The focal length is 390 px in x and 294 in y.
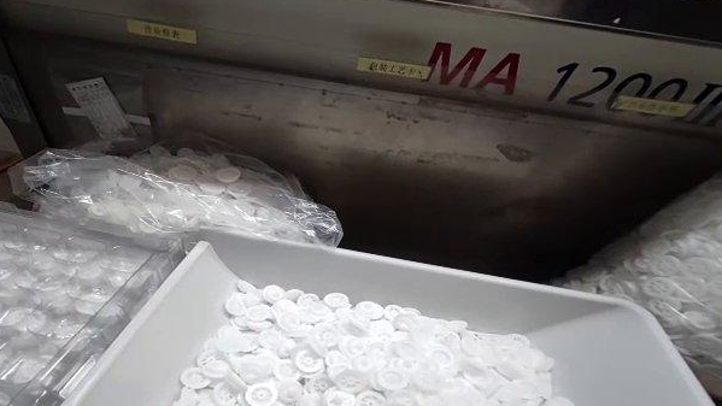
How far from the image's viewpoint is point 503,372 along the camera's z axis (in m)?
0.380

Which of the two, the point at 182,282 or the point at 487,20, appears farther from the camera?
the point at 487,20

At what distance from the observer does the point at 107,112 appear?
48.2 cm

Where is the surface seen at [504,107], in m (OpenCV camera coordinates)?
(0.149, -0.128, 0.498)

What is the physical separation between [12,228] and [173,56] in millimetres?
301

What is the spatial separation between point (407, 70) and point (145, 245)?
369mm

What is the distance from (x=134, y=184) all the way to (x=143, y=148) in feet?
0.374

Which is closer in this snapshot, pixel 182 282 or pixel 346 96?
pixel 182 282

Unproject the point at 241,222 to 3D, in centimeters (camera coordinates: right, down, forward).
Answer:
(-12.7, 2.8, 39.7)

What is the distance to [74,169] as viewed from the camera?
384 millimetres

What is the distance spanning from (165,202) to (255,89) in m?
0.200

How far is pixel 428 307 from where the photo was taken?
43.7 centimetres

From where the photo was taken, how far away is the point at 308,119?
50.3cm

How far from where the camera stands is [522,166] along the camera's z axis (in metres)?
0.543

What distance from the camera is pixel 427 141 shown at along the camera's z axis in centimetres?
51.8

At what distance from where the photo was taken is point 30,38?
0.441 metres

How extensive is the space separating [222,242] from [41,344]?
20.7 cm

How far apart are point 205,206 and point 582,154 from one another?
1.479 feet

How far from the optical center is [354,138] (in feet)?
1.705

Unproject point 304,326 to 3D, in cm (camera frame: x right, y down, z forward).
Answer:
(-5.9, 17.3, 38.0)
